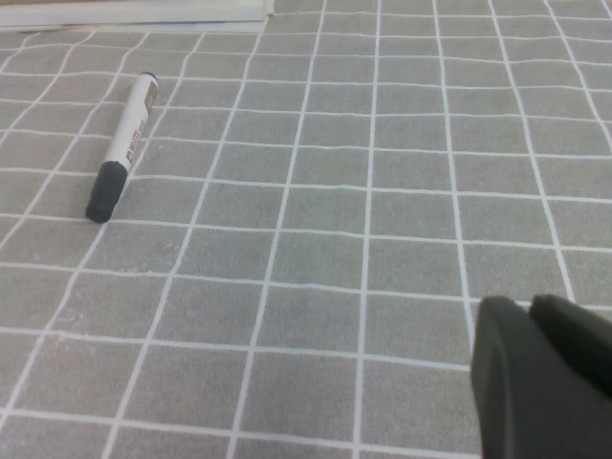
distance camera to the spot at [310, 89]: 41.8cm
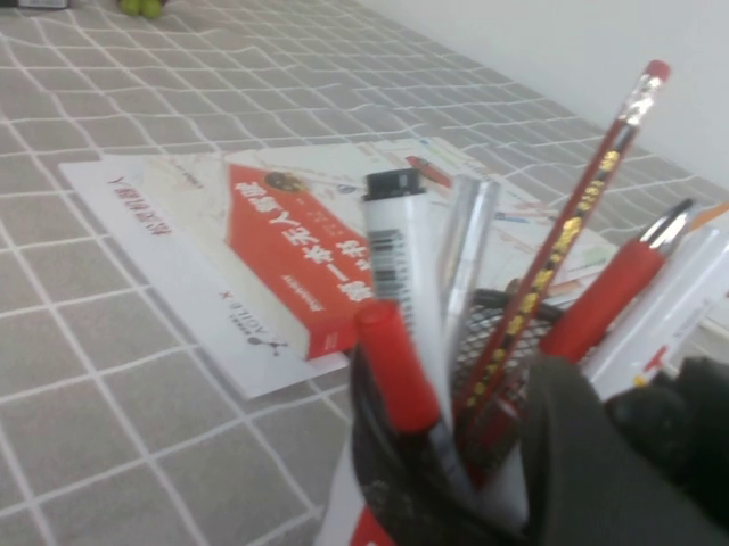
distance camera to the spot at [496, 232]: 42.4cm
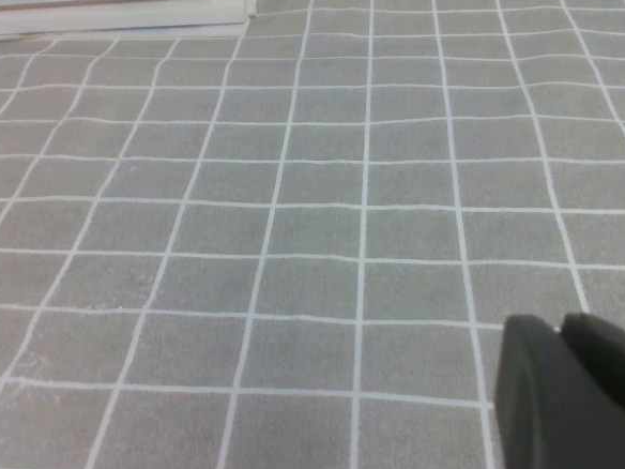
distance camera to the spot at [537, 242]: 31.2cm
